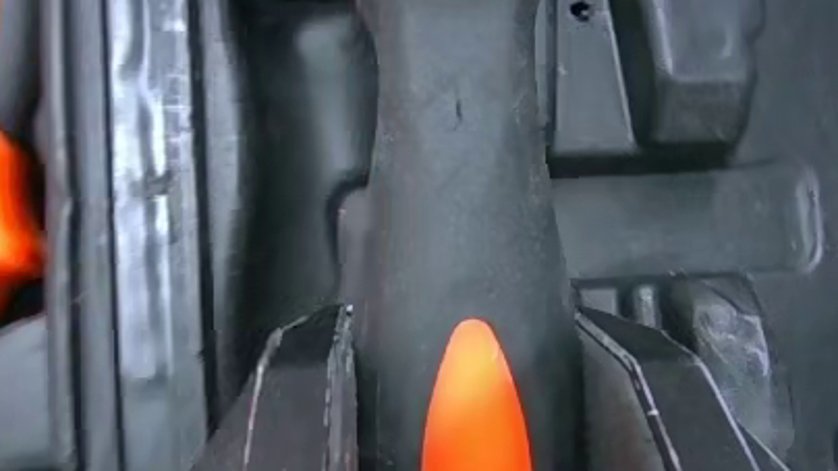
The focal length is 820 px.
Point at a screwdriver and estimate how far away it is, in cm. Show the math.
Pixel: (465, 312)
Endpoints: (364, 285), (568, 280)
Size in the image = √((568 − 364)² + (285 − 280)²) = 204 px
True size ≈ 2.1 cm
Depth = focal length × true size / size in the image = 820 × 2.1 / 204 = 8.4 cm
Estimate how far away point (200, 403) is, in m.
0.099
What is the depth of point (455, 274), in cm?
8.1
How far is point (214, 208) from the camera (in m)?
0.107
